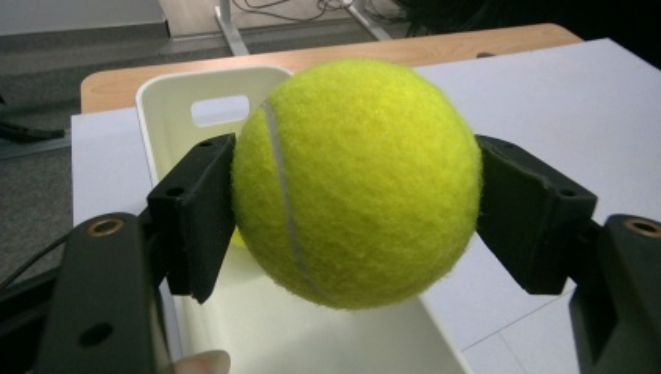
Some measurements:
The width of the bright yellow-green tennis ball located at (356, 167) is 54mm.
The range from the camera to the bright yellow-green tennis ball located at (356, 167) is 61mm.
